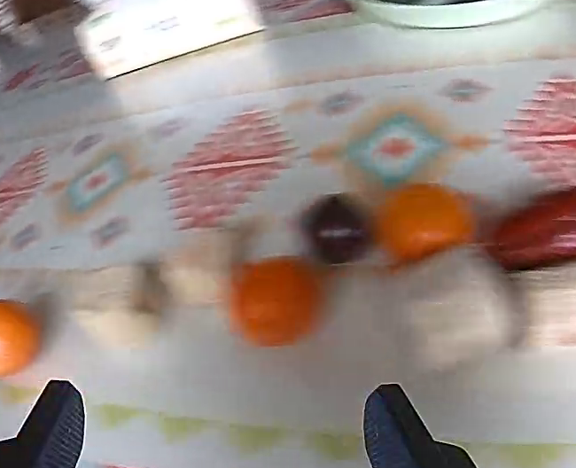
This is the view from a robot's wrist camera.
<question>how far the spot at pixel (226,1) from the spot at pixel (126,435)
Use cm. A rough figure will do. Number only.</question>
<answer>31</answer>
<question>Along the viewing direction, how far away is the spot at pixel (176,403) (cm)? A rough figure will do. Number only.</question>
<answer>20</answer>
<question>what depth is the spot at pixel (226,1) at
Use cm. A rough figure will do. Number only.</question>
<answer>38</answer>
<question>The spot at pixel (535,70) vs the spot at pixel (354,348): is the first one nearer the camera?</question>
<answer>no</answer>
